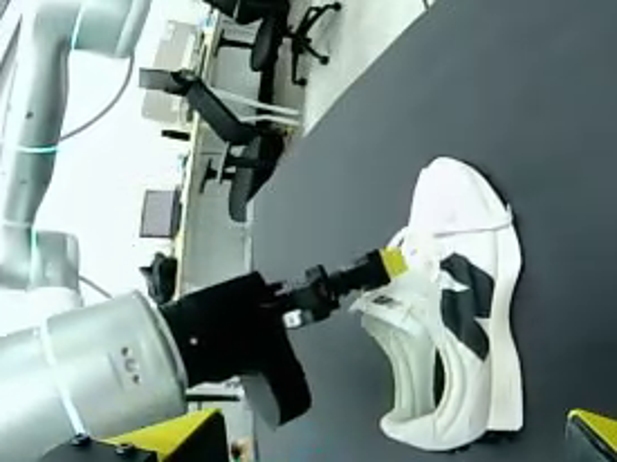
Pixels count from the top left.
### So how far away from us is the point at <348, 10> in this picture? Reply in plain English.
That's 293 cm.

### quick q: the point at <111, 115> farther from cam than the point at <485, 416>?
yes

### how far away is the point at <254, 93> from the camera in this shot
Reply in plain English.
407 cm, roughly.

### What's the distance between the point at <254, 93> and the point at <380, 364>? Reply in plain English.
Around 377 cm, point to point.

